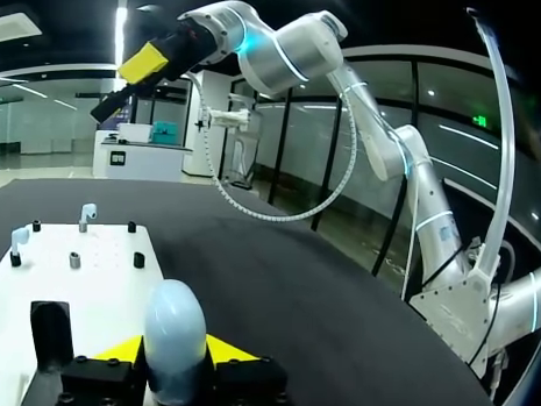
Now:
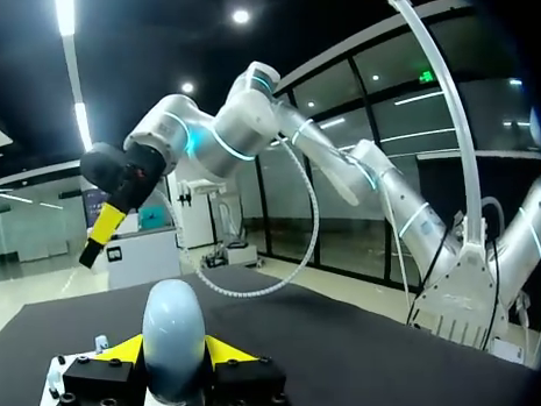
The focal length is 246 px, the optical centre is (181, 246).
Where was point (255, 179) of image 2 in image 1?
[278, 131]
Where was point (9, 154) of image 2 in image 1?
[35, 45]
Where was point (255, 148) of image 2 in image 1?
[313, 70]
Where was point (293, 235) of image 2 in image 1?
[298, 197]
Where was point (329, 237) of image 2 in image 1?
[331, 214]
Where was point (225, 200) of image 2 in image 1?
[242, 139]
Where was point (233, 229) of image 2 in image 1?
[241, 169]
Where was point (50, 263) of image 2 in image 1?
[50, 159]
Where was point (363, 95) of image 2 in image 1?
[414, 101]
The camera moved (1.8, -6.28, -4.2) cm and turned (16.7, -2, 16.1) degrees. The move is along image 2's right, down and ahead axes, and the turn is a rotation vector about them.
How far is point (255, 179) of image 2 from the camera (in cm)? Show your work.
Match in image 1: (278, 131)
Lens distortion: too large to triangulate
Depth by eye ~ 328.6 cm
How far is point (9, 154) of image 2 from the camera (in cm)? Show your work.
Match in image 1: (35, 45)
Lens distortion: too large to triangulate
Depth by eye ~ 351.5 cm
